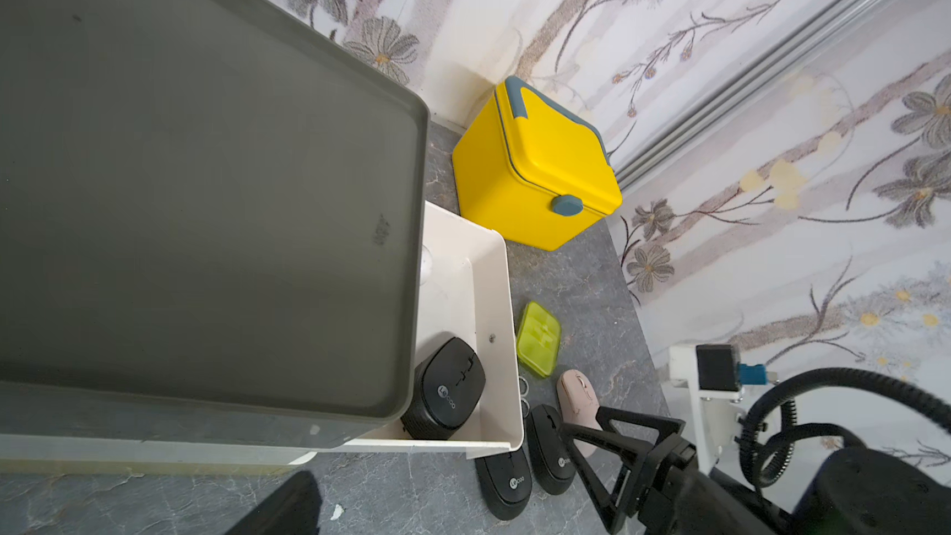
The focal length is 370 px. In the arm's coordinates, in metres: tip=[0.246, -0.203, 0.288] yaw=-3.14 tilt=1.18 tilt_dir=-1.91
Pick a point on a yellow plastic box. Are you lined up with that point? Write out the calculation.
Yellow plastic box: pixel (532, 169)
Spot straight below the gripper: (377, 508)
Offset right in the image ≈ 0.164 m
Offset up in the image ≈ 0.354 m
Image right, in the arm's axes = (cos(yaw), sin(yaw)) = (cos(-3.14), sin(-3.14)) = (-1.000, -0.002)
Image up, in the arm's axes = (-sin(yaw), cos(yaw)) = (0.002, -1.000)
Move = offset right * image right + offset up * image up = 0.164 * (-1.000, -0.002) + 0.354 * (0.002, -1.000) = (-0.163, -0.354) m
Goal = tip + move = (0.246, -0.203) + (-0.163, -0.354) = (0.083, -0.557) m
Length of the move = sqrt((-0.163)^2 + (-0.354)^2) = 0.390 m
Lined up (within 0.02 m)? 0.390 >= 0.02, so no
